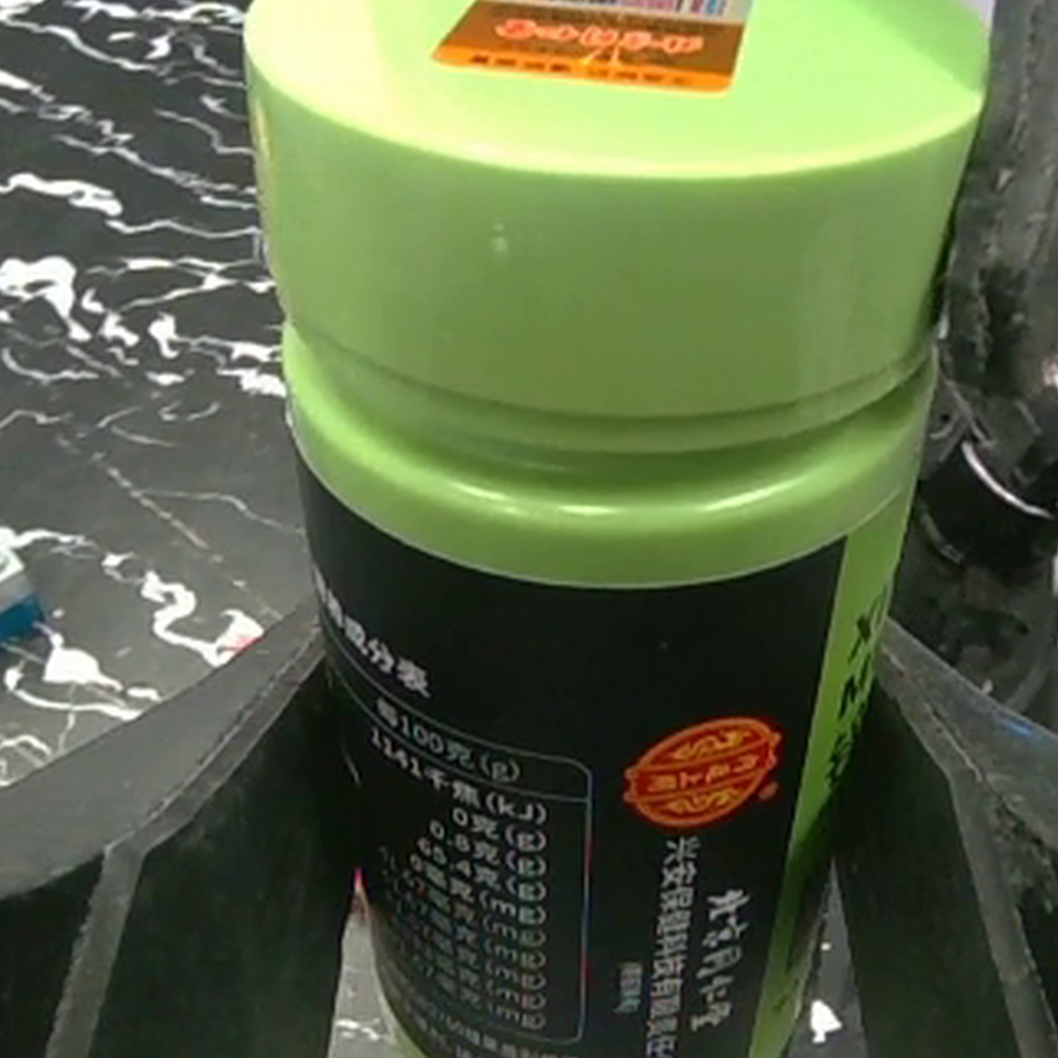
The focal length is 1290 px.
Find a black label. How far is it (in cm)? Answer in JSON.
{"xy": [576, 763], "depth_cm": 9.2}
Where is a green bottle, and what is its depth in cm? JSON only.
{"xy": [612, 175], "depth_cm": 6.5}
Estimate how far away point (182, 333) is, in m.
0.559
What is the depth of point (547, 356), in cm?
7.0
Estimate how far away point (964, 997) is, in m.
0.087
